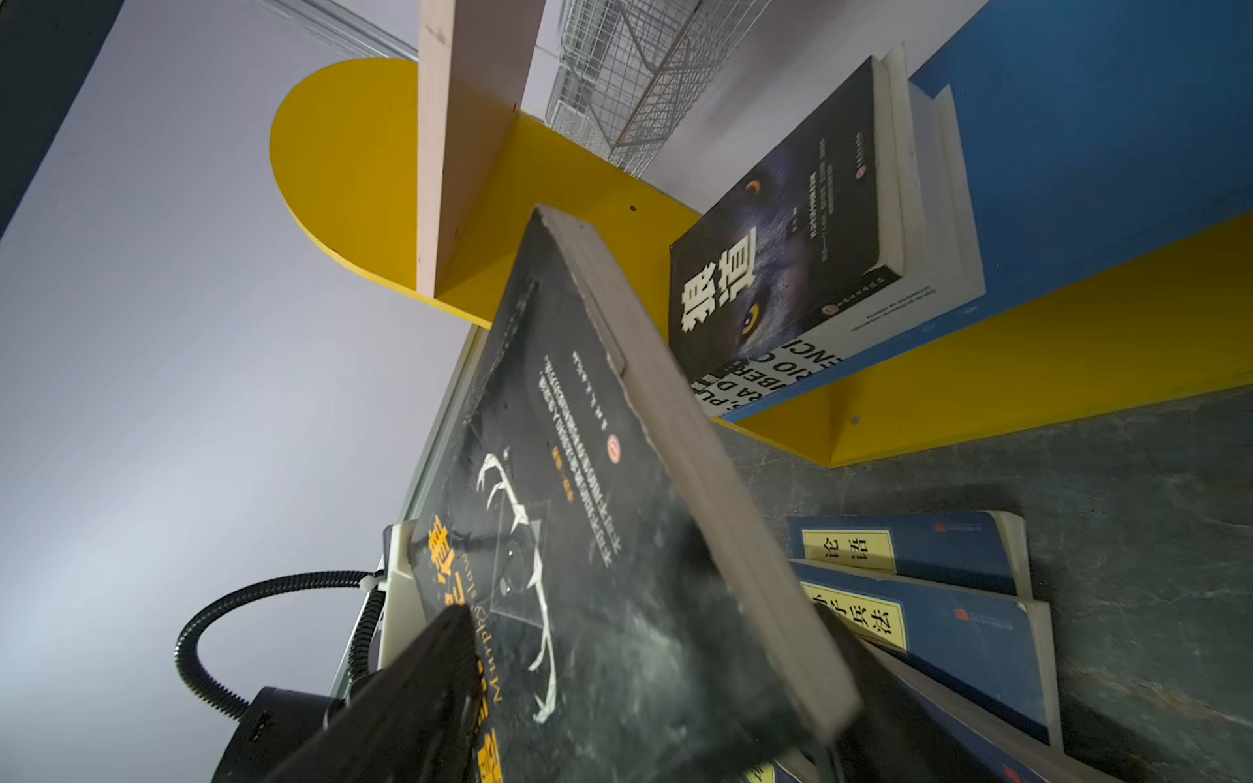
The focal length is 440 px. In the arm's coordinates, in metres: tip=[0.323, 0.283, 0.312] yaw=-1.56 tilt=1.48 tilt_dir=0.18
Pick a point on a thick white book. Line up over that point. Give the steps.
Thick white book: pixel (941, 223)
Where the gripper would land: (1078, 734)
Offset right in the image: about 0.089 m (as if seen from straight overhead; perspective puts the point's pixel left of the landing spot)
Offset up in the image: about 0.172 m
Image right, in the arm's axes = (cos(yaw), sin(yaw)) = (cos(-1.56), sin(-1.56)) = (0.011, -1.000)
Image up, in the arm's axes = (-sin(yaw), cos(yaw)) = (1.000, 0.011)
Move = offset right * image right + offset up * image up = 0.089 * (0.011, -1.000) + 0.172 * (1.000, 0.011) = (0.173, -0.087) m
Goal = tip + move = (0.323, 0.283) + (0.173, -0.087) = (0.496, 0.196) m
Length of the move = sqrt(0.173^2 + (-0.087)^2) = 0.194 m
Lined up to begin with (within 0.02 m)? 0.194 >= 0.02, so no
